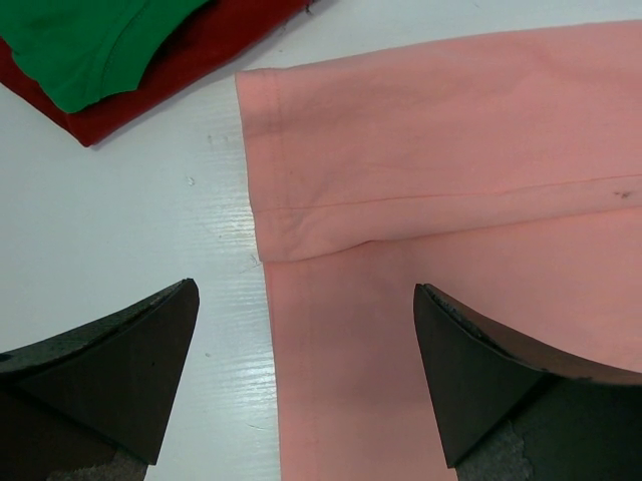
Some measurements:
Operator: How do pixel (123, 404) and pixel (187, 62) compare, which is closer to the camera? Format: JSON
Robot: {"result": "pixel (123, 404)"}
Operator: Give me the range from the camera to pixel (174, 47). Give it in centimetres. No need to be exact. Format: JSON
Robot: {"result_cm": 23}
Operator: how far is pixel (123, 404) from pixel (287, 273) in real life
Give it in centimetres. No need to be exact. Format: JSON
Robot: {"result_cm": 17}
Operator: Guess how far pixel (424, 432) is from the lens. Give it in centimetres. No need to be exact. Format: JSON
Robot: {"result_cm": 26}
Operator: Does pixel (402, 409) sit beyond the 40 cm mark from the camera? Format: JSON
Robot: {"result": false}
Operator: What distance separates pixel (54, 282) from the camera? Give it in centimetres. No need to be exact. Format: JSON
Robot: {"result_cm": 26}
